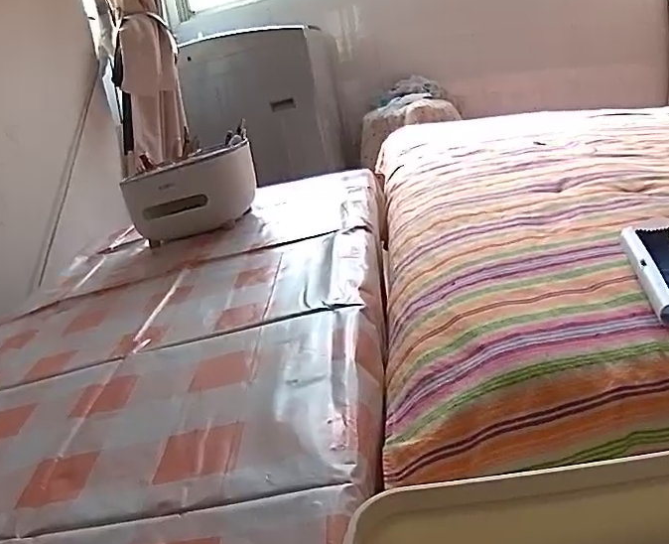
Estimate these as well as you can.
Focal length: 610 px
<question>For this image, determine the depth of pixel 598,220. Give it in centimeters. Roughly is fine.</question>
<answer>approximately 60 centimeters</answer>
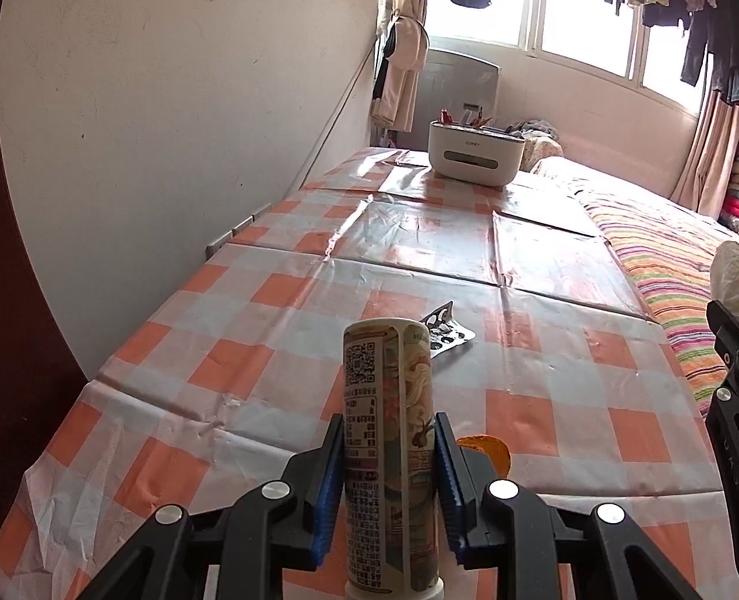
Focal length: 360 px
<question>For this image, determine the depth of pixel 322,251. Give it in centimeters. Roughly is fine.</question>
<answer>approximately 43 centimeters</answer>
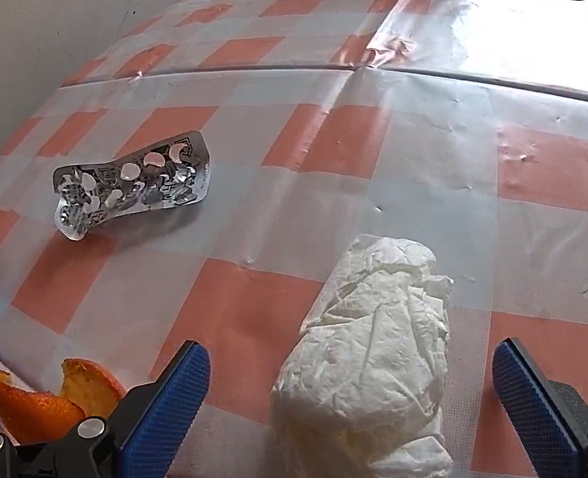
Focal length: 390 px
<question>For this image, determine the depth of pixel 528,96. Give it in centimeters. Roughly is fine.</question>
<answer>approximately 19 centimeters</answer>
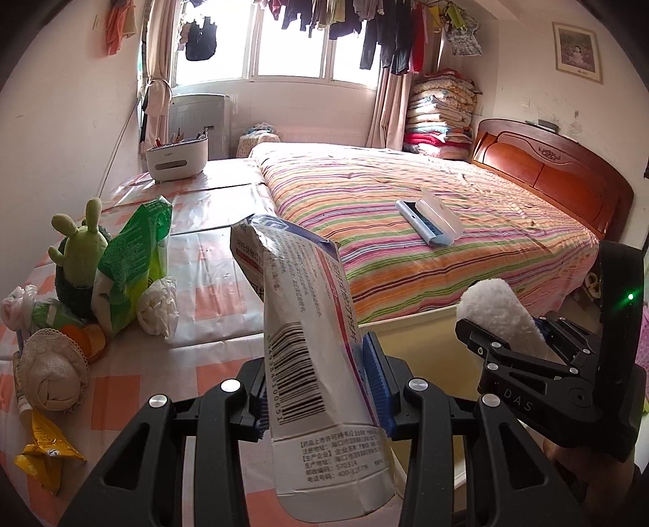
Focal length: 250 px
<question>For this image, determine the depth of pixel 366,418. Give it in centimeters. Roughly is fine.</question>
<answer>approximately 7 centimeters</answer>
